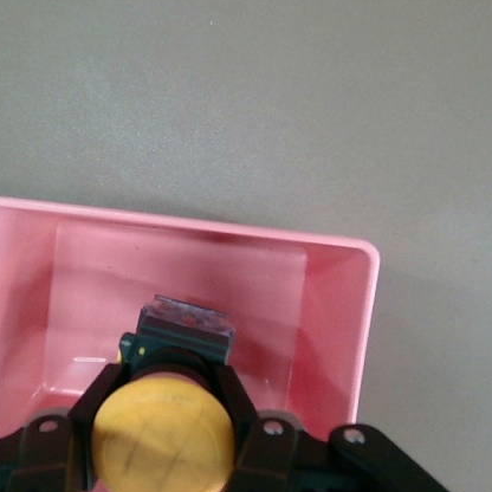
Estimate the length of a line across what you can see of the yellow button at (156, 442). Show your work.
Actual span ~ 3.7 cm
Opposite edges: (92, 442), (233, 442)
Span in pixels = 233 - 92 = 141 px
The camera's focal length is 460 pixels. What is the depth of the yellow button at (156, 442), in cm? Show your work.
Distance = focal length * actual span / span in pixels = 460 * 3.7 / 141 = 12.1 cm
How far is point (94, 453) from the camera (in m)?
0.12
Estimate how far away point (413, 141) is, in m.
0.23
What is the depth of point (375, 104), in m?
0.23
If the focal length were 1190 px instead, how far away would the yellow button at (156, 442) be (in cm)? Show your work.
Distance = focal length * actual span / span in pixels = 1190 * 3.7 / 141 = 31.2 cm
